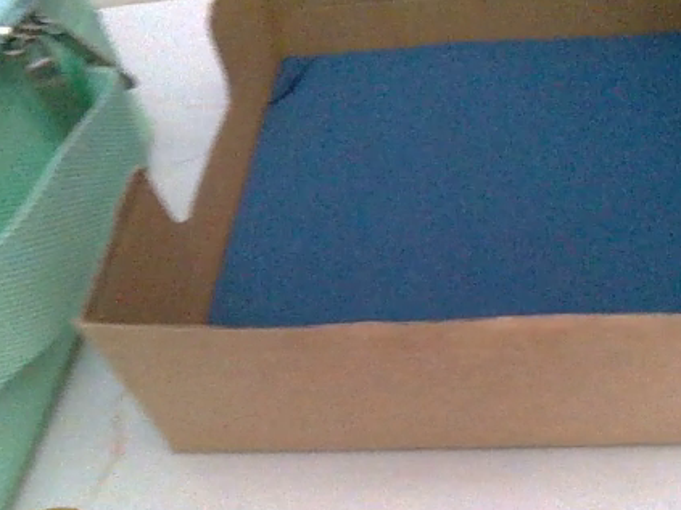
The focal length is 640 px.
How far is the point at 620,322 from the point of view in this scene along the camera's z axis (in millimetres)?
117

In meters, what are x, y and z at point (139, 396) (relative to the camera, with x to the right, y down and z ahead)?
(-0.049, 0.035, 0.158)

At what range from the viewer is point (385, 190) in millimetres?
239

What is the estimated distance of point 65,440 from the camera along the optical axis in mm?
189

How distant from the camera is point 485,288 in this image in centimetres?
19.8

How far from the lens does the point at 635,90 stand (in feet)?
0.840

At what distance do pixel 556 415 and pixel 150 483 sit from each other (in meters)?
0.111

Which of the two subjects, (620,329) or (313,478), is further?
(313,478)

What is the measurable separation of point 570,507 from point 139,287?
0.124 meters

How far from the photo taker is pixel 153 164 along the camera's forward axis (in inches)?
11.13

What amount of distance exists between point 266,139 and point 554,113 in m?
0.120

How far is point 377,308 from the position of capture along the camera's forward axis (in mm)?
200

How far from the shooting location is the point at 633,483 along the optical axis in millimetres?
150

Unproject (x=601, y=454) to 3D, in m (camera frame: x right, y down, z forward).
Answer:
(0.068, 0.052, 0.156)

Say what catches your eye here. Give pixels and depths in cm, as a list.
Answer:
- cardboard tray (493, 378): 13.5 cm

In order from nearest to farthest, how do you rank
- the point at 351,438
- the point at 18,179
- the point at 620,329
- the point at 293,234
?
the point at 620,329 → the point at 351,438 → the point at 18,179 → the point at 293,234

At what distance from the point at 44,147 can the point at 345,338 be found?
0.121m

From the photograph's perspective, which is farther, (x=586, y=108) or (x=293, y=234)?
(x=586, y=108)
